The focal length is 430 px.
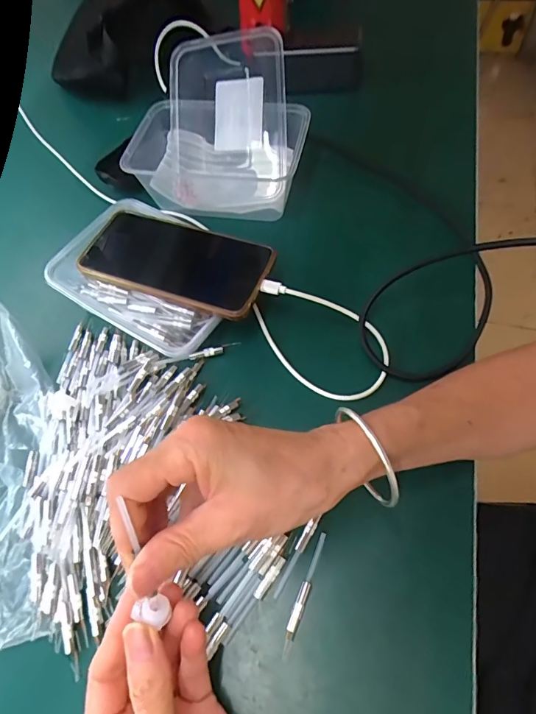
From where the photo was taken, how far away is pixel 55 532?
294 mm

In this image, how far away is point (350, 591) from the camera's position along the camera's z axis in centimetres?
27.6

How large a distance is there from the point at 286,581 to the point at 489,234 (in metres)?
1.510

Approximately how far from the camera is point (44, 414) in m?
0.349

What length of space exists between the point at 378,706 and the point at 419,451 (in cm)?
14.6

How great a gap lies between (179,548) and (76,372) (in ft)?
0.705

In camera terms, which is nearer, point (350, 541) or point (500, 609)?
point (350, 541)

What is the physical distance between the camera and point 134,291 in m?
0.376

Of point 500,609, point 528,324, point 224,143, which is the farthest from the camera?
point 528,324

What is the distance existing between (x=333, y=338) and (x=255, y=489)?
17.5cm

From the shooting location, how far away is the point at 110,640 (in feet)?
0.728

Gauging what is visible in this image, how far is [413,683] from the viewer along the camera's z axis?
0.252 metres

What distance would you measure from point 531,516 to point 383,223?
1.050 feet

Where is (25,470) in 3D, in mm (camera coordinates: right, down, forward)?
(-181, 85, 324)

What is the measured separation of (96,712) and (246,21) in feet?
2.463

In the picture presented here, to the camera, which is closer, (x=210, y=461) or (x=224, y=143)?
(x=210, y=461)

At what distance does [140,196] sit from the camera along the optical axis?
483mm

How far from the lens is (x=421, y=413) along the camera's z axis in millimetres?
251

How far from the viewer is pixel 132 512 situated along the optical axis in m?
0.205

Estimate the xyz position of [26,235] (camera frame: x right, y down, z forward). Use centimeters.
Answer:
(-28.4, -14.4, 51.1)

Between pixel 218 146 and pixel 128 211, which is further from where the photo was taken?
pixel 218 146

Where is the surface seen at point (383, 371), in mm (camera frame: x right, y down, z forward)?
(91, 11, 341)

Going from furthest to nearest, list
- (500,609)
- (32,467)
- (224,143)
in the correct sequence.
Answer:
(224,143) → (500,609) → (32,467)
